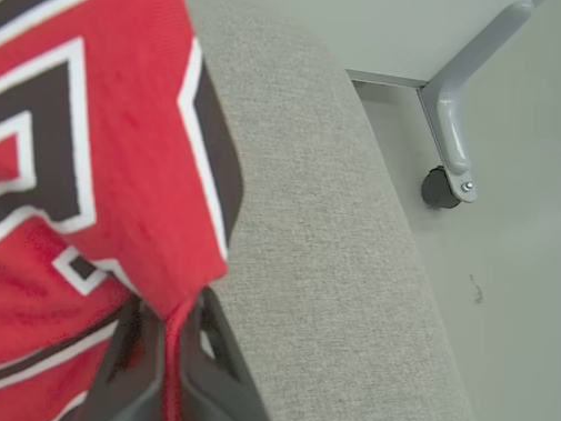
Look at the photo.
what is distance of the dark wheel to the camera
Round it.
0.82 metres.
